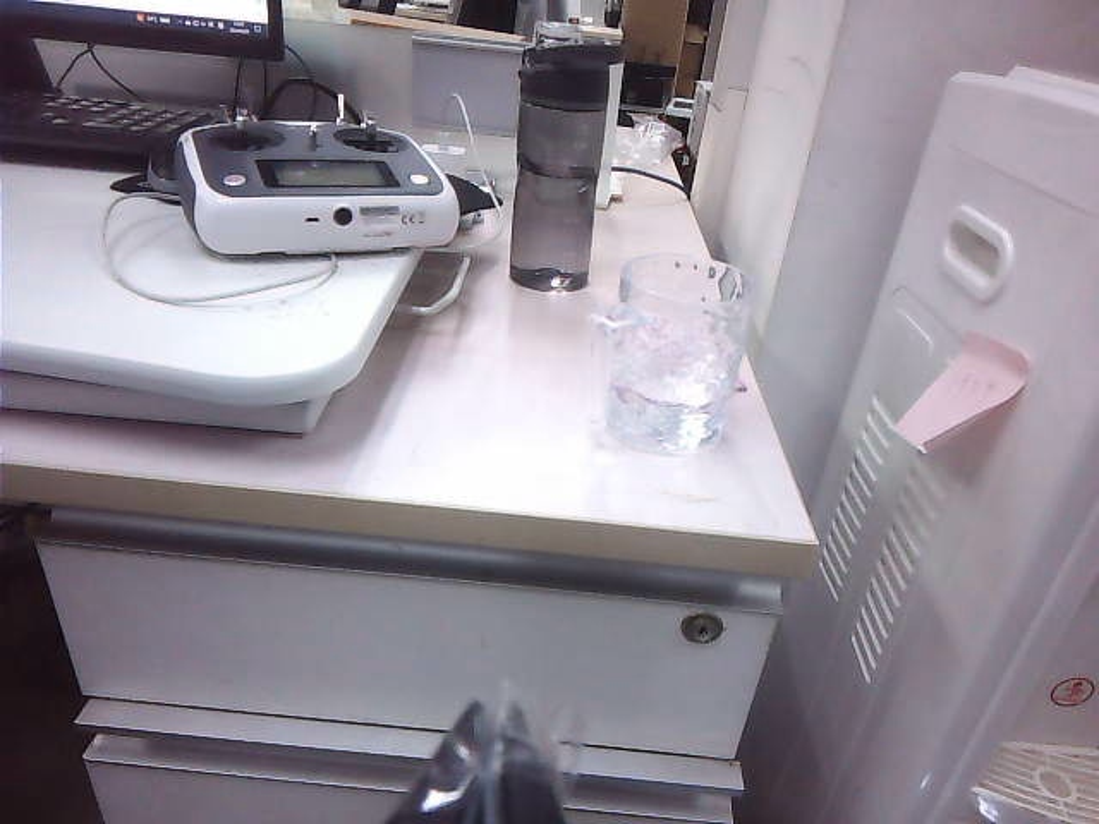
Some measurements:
What's the minimum gripper opening that fits around the dark grey bottle near (565, 163) in inches? Return JSON.
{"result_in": 2.7}

How long is the dark grey bottle near (565, 163) from one end to the other in inches? Return JSON.
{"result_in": 7.6}

How much is the distance from the dark grey bottle near (565, 163) to the white remote controller near (318, 181) in inches? Return JSON.
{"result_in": 8.0}

